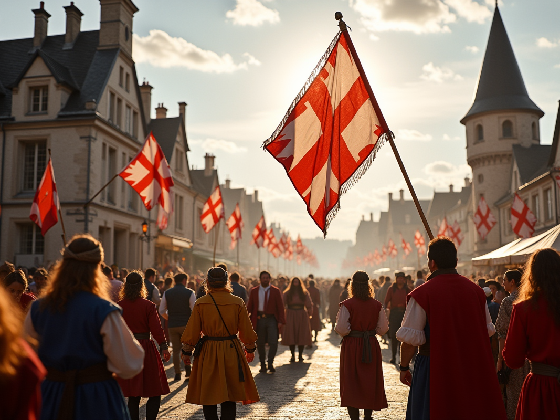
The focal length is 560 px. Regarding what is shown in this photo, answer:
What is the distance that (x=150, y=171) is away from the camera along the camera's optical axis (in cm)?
1661

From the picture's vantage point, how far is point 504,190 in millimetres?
42844

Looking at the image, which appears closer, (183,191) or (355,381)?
(355,381)

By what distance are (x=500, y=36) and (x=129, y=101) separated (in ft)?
103

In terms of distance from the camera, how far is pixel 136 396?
656cm

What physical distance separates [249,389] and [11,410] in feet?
14.3

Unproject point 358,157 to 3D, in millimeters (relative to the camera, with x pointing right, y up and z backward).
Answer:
(937, 627, -6612)

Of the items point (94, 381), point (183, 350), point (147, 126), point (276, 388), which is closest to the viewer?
point (94, 381)

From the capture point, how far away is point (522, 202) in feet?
77.0

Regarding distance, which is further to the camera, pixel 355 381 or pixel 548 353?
pixel 355 381

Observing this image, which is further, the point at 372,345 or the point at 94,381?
the point at 372,345

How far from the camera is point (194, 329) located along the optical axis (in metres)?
6.24

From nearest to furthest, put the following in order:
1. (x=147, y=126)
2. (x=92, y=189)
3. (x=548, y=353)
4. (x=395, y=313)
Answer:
(x=548, y=353), (x=395, y=313), (x=92, y=189), (x=147, y=126)

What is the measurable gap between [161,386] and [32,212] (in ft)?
34.3

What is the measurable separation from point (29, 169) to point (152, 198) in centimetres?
1170

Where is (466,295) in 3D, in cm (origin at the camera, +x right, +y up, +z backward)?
(147, -68, -438)

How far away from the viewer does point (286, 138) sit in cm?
700

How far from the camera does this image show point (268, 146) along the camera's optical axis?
6.99 metres

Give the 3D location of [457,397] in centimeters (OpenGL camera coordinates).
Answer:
(135, -142, -419)

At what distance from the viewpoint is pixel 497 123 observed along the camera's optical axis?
4298 cm

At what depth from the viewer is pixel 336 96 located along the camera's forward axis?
6813mm

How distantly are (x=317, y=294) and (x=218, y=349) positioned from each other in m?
13.6

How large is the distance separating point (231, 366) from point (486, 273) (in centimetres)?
2889
